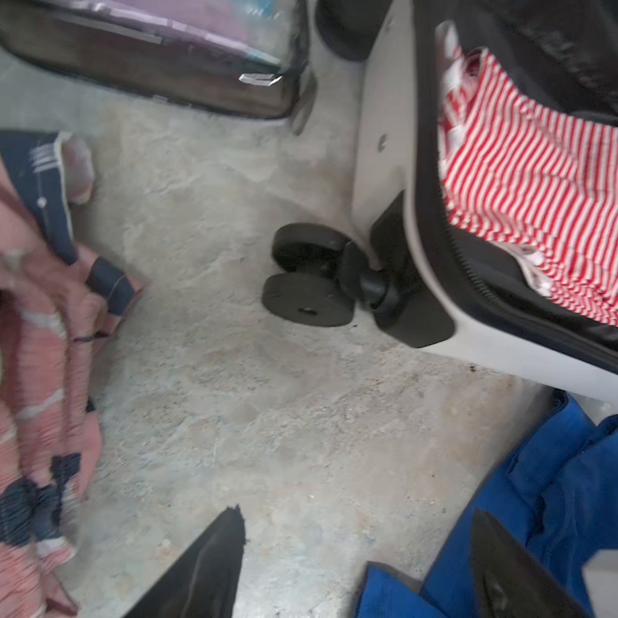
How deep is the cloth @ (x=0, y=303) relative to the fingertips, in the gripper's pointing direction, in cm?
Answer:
7.7
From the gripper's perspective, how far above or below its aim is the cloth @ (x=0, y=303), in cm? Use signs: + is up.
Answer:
3.0
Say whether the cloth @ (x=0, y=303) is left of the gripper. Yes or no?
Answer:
Yes
